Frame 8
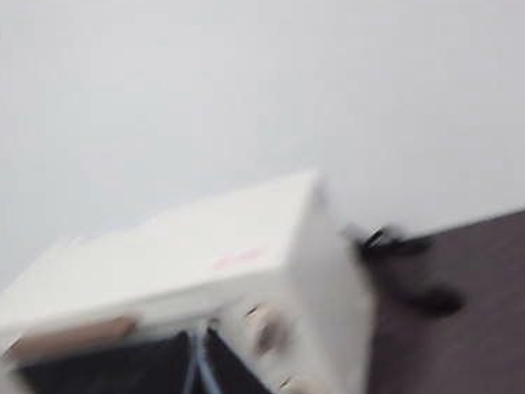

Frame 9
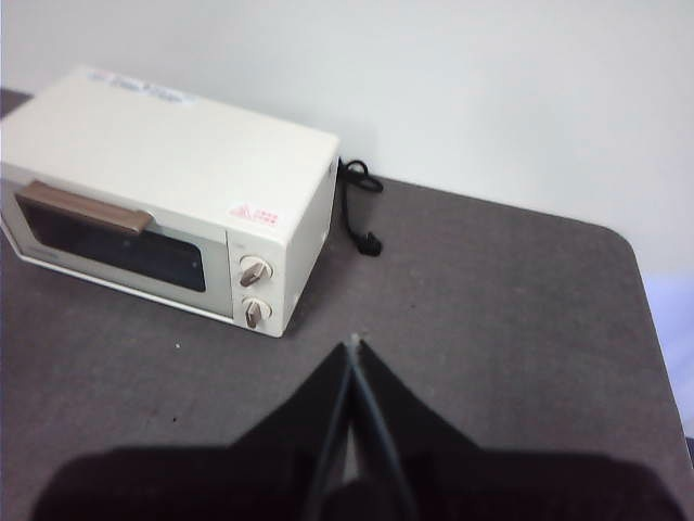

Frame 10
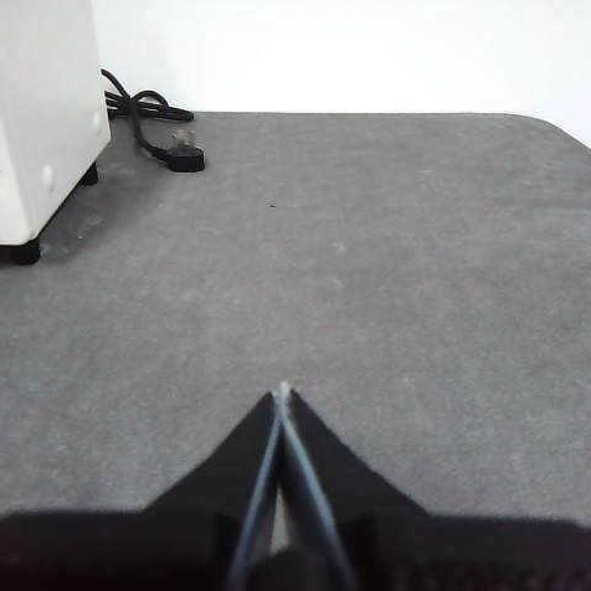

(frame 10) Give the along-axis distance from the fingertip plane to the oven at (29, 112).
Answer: Around 26.1 centimetres.
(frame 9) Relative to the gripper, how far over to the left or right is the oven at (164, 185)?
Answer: Left: 20.0 centimetres.
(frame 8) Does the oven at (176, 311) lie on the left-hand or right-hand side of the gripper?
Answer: Left.
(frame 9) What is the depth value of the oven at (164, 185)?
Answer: Around 51.6 centimetres.
